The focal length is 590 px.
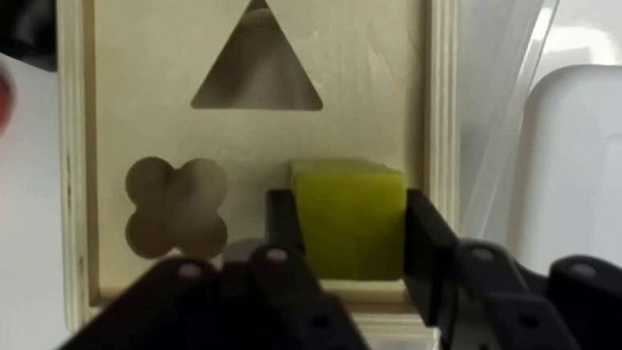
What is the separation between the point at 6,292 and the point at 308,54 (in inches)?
10.32

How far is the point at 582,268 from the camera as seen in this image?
0.419 feet

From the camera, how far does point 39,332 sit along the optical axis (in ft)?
1.17

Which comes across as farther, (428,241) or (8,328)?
(8,328)

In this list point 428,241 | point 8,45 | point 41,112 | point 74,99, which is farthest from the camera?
point 41,112

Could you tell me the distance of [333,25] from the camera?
215 mm

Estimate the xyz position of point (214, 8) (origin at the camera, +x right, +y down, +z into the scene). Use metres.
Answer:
(-0.035, -0.061, 0.213)

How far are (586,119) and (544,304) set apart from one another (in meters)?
0.14

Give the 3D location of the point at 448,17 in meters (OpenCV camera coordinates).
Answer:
(0.045, -0.053, 0.205)

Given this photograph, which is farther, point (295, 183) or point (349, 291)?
point (349, 291)

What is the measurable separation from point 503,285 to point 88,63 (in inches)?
6.26

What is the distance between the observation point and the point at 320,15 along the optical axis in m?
0.21

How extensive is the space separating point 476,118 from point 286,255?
24.9cm

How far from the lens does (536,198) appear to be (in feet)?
0.74

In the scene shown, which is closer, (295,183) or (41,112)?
(295,183)

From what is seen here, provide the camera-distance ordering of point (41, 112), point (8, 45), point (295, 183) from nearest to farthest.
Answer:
point (295, 183) → point (8, 45) → point (41, 112)

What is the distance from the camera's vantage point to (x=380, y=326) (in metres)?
0.21

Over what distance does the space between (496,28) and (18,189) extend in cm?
29.8

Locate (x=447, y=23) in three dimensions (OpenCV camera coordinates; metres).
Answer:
(0.045, -0.051, 0.205)

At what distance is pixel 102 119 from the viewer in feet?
0.70

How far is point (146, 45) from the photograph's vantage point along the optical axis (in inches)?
8.38

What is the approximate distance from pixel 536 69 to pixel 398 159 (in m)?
0.17

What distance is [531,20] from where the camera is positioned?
0.35 m
